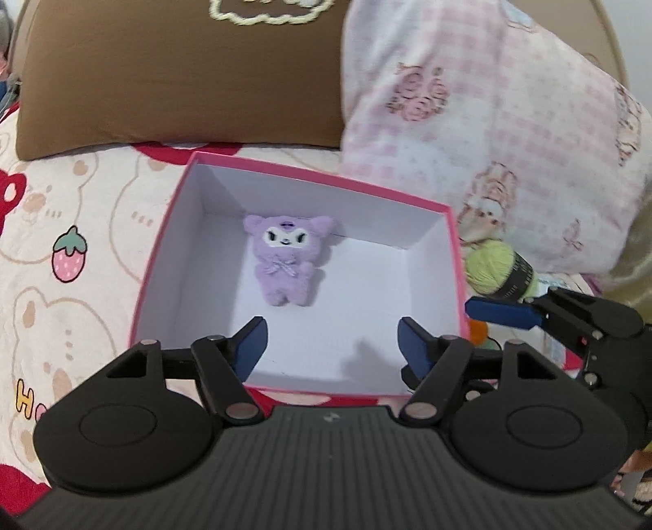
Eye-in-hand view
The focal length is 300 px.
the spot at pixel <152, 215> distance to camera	0.346 m
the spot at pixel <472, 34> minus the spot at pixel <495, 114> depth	-0.063 m
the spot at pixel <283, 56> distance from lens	0.311 m
